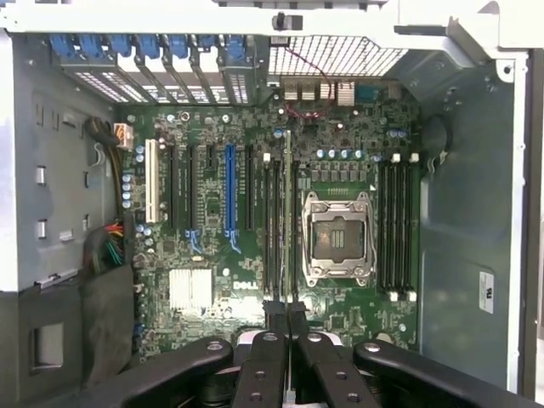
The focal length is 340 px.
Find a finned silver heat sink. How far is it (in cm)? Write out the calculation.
Location: (190, 289)
Edges: (190, 269), (190, 313)
Apparent size = 313 - 269 = 44 px
Real size ≈ 4.8 cm
Depth = focal length × real size / apparent size = 340 × 4.8 / 44 = 37.1 cm
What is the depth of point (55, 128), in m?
0.253
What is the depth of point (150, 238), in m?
0.358
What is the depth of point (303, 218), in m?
0.362
